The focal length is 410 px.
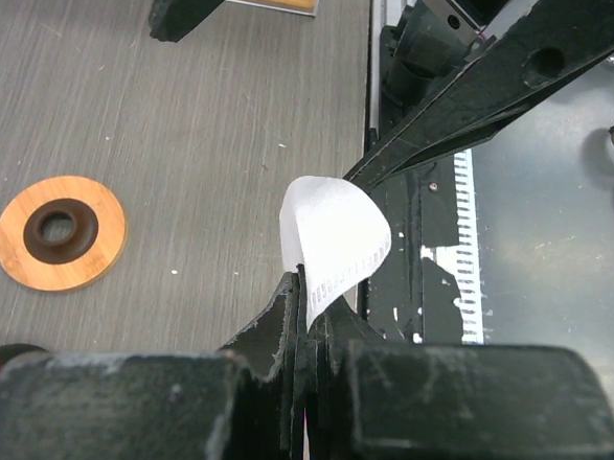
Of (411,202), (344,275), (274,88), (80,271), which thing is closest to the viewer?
(344,275)

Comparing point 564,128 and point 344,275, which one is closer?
point 344,275

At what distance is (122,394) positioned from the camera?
0.032m

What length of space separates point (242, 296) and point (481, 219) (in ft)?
0.943

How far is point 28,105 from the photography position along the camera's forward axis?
46.2 centimetres

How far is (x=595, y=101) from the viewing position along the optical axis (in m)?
0.551

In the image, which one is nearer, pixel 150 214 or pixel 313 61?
pixel 150 214

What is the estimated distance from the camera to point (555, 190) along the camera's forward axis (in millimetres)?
498

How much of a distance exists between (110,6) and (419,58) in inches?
15.36

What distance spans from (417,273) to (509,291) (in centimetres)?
10.7

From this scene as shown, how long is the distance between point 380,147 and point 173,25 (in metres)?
0.090

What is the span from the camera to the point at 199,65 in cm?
50.3

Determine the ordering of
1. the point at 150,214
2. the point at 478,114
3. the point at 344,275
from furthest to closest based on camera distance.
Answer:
the point at 150,214, the point at 344,275, the point at 478,114

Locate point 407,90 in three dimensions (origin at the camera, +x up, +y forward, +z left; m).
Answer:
(0.163, 0.478, -0.118)

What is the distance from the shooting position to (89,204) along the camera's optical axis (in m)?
0.420

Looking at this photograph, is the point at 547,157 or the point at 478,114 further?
the point at 547,157

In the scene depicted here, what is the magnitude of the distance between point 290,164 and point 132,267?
7.91 inches

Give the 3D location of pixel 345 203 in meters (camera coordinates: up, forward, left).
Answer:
(0.010, 0.148, -0.014)

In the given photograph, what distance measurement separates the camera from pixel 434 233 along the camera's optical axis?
1.510ft

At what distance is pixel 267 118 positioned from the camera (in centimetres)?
48.9

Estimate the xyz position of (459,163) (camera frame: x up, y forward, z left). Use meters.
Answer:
(0.081, 0.495, -0.186)

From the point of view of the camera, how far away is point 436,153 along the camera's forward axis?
15.8 cm
